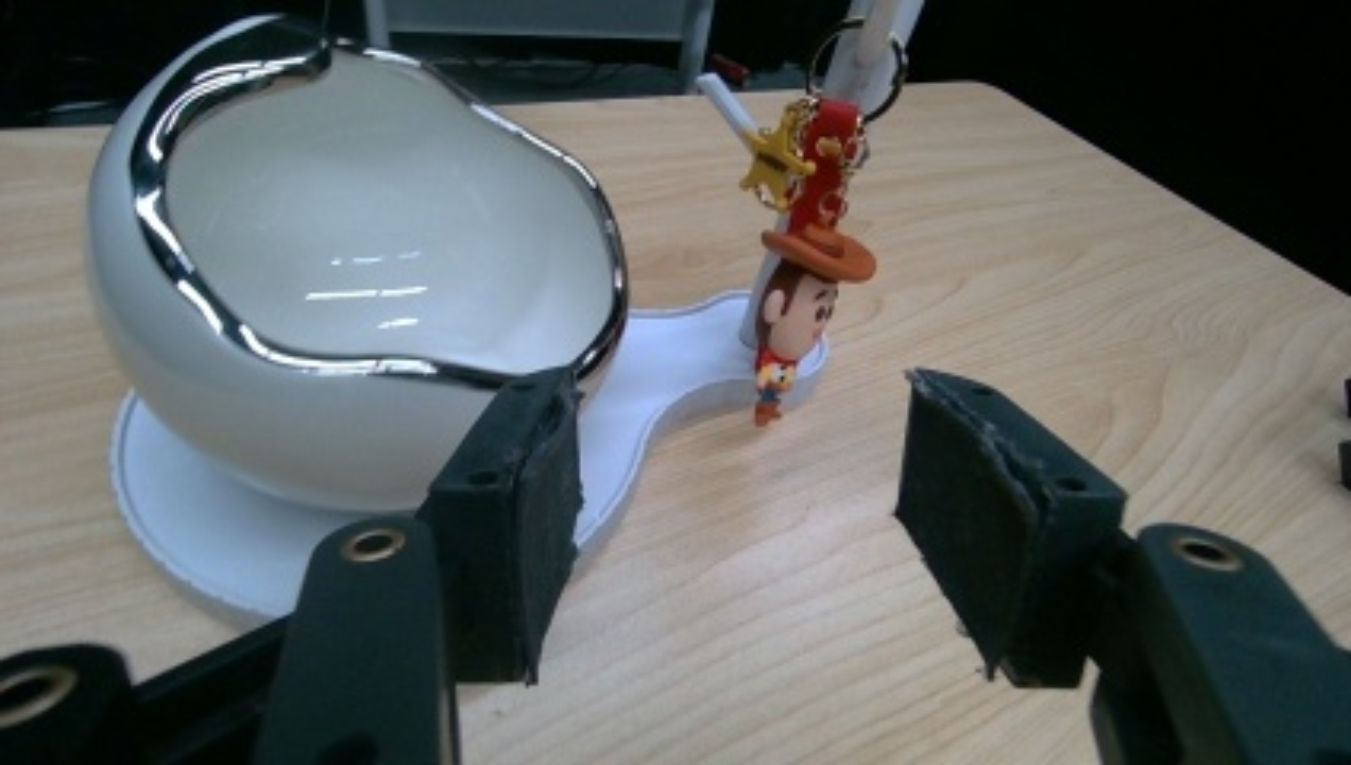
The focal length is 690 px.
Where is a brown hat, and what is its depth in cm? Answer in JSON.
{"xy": [817, 247], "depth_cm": 22.2}
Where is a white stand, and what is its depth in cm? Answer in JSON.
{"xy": [227, 537], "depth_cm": 19.4}
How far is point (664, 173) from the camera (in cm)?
40.9
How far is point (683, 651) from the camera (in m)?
0.21
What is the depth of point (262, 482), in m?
0.17
